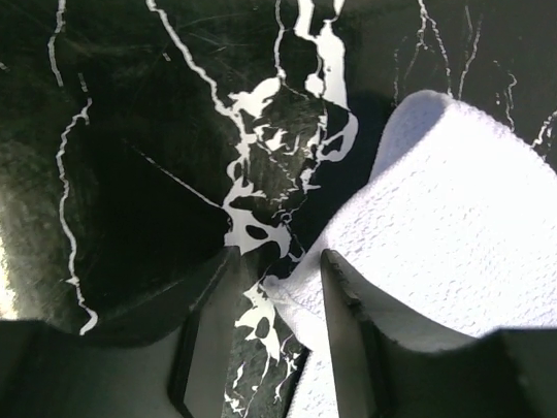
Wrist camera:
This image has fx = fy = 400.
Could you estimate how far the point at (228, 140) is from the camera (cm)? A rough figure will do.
14
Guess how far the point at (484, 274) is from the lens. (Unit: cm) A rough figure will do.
17
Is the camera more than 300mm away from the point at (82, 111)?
no
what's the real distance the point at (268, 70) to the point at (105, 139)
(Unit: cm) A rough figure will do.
6
